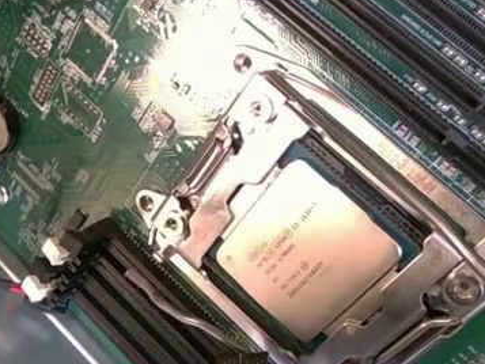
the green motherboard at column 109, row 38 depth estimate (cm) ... 17
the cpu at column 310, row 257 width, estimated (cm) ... 4
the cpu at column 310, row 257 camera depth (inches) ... 6
